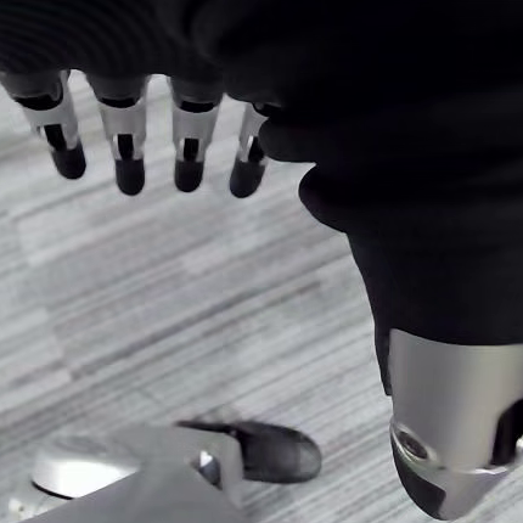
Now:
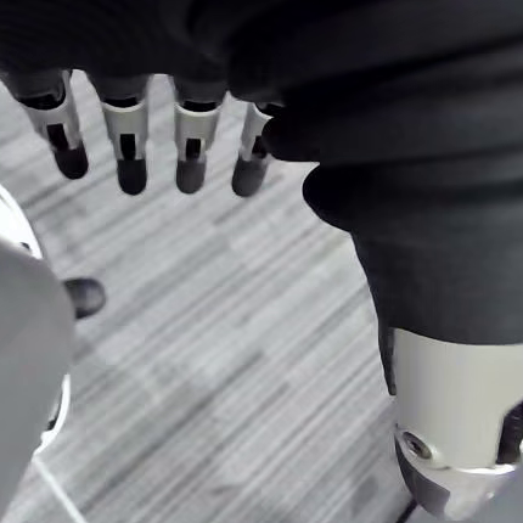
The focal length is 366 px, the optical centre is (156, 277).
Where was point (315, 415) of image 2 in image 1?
out of view
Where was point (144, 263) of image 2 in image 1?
[358, 415]
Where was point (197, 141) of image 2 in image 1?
on the gripper
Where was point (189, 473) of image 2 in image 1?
out of view
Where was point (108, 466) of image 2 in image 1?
out of view
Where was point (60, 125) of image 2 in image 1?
on the gripper
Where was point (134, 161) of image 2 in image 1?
on the gripper
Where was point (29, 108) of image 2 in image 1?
on the gripper
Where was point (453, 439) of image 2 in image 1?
on the gripper
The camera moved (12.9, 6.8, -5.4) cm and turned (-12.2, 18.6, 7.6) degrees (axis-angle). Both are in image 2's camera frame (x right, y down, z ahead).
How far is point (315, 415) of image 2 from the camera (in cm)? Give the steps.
In image 1: out of view, so can't triangulate
Depth ~ 63.8 cm
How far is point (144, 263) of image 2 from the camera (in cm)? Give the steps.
In image 1: (358, 415)
Lens distortion: small
Corrected for the turn = (358, 415) rotated by (12.2, -18.6, -7.6) degrees = (226, 305)
Parallax in x = 226 - 144 = 82 px
Pixels from centre = 226 - 156 = 70 px
Depth = (focal length * move right - pixels from centre * move ahead) / parallax = (366 * 12.9 - 70 * (-5.4)) / 82 = (4721.4 - (-378)) / 82 = 5099.4 / 82 = 62.2 cm
